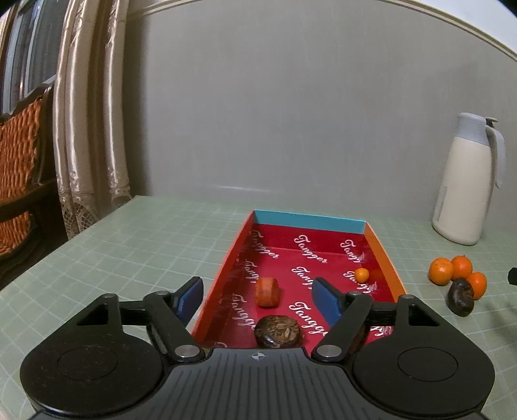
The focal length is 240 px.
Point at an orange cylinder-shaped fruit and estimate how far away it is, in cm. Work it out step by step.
Pixel: (268, 292)
Edges: (267, 277), (267, 308)
Size in the image = 308 - 277 = 31 px
Real size ~ 3.1 cm
Distance = focal length * real size / size in the image = 240 * 3.1 / 31 = 24.0 cm
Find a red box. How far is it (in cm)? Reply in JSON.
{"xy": [323, 258], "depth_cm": 32.8}
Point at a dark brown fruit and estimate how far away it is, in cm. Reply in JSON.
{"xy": [279, 330], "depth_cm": 18.1}
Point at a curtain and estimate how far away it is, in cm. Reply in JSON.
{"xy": [91, 113], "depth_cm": 45.4}
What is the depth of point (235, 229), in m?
0.41
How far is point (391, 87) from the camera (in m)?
0.40
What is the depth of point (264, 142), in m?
0.51
